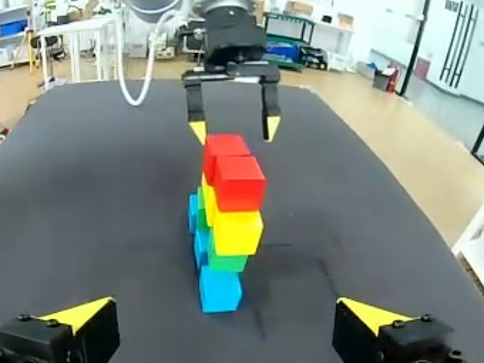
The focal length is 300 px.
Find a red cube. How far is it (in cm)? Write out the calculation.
Pixel: (238, 185)
Opposite edges: (239, 157), (239, 211)
Span in the image = 211 − 157 = 54 px
True span ≈ 3.9 cm
Depth = focal length × true span ÷ span in the image = 300 × 3.9 ÷ 54 = 21.7 cm
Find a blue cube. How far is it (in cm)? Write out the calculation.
Pixel: (219, 286)
Opposite edges: (200, 288), (241, 288)
Span in the image = 241 − 200 = 41 px
True span ≈ 3.4 cm
Depth = focal length × true span ÷ span in the image = 300 × 3.4 ÷ 41 = 24.9 cm
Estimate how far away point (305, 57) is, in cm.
397.1
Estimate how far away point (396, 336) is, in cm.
6.4
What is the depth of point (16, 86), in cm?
256.7
